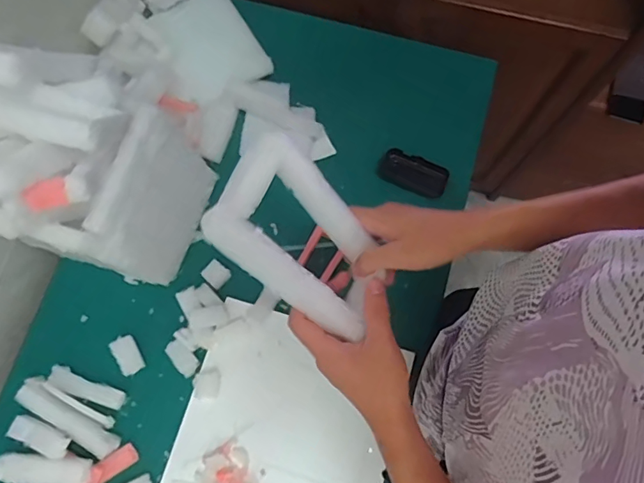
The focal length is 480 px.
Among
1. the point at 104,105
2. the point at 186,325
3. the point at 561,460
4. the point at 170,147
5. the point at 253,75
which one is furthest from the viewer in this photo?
the point at 253,75

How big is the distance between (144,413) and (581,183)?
50.12 inches

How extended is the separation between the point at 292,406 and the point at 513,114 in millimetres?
815

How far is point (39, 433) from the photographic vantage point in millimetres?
686

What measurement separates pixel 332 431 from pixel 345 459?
42mm

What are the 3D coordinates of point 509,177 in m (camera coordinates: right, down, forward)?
(0.570, -0.195, 1.422)

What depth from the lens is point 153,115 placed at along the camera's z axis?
60.1cm

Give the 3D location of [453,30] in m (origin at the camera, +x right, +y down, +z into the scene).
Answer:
(0.246, -0.393, 0.881)

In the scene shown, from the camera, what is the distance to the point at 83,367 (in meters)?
0.740

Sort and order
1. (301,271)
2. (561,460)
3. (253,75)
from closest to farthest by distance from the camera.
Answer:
1. (561,460)
2. (301,271)
3. (253,75)

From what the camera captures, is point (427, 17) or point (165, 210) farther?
point (427, 17)

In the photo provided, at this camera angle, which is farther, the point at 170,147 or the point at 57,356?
the point at 57,356

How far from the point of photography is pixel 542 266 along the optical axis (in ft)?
1.245

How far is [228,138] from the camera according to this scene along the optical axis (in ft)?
2.751

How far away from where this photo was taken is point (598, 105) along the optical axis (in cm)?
99.9

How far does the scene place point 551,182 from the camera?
1.404 metres

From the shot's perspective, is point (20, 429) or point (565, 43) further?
point (565, 43)

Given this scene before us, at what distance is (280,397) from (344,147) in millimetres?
418

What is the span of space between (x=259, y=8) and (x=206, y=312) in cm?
54.6

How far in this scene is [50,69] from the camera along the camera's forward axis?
0.539 m

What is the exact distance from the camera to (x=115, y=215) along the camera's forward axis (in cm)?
56.5

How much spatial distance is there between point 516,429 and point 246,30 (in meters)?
0.743

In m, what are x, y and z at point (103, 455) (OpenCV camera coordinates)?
(-0.307, 0.302, 0.686)
